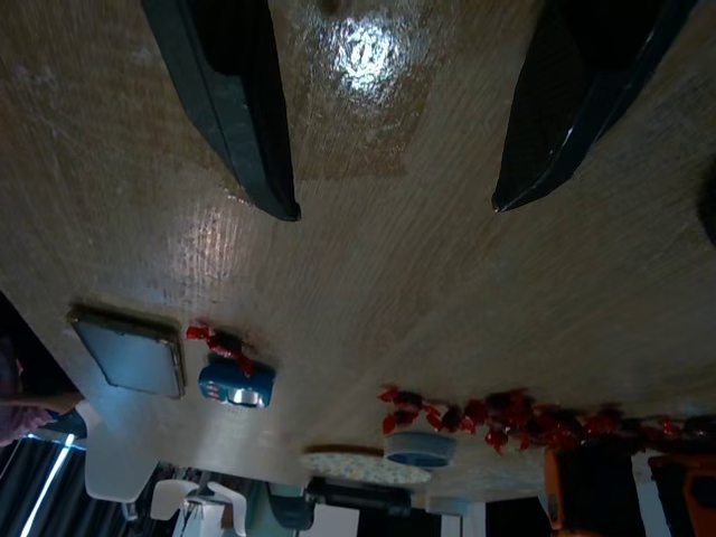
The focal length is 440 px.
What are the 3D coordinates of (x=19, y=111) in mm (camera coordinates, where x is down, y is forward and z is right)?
(-62, 178, -136)

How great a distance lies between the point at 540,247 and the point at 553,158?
132mm

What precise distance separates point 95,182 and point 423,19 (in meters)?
0.168

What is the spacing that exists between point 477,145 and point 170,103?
0.372ft

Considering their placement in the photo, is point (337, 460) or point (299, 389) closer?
point (299, 389)

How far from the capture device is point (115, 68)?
154mm

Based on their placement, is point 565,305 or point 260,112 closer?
point 260,112

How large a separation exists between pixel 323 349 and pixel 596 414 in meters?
0.241

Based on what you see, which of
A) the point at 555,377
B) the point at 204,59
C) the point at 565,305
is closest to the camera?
the point at 204,59

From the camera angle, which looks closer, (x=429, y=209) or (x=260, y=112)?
(x=260, y=112)

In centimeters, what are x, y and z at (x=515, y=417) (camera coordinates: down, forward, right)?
(13.0, 37.7, 13.4)

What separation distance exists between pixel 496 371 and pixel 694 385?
135mm

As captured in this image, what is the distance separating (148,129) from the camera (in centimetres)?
17.6

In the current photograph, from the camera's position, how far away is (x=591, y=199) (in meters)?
0.174

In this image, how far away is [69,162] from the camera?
0.200m

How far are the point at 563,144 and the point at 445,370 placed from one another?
282 mm

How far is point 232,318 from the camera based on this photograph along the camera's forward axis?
31.0 cm

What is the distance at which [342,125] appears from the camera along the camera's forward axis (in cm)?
16.0

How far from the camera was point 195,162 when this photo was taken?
0.189m

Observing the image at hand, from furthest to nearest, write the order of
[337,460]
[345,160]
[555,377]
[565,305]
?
[337,460] → [555,377] → [565,305] → [345,160]

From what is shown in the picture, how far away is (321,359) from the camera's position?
1.148 feet

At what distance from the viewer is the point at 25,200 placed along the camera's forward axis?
0.754 feet

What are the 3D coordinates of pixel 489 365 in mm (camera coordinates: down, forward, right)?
(71, 318, 94)
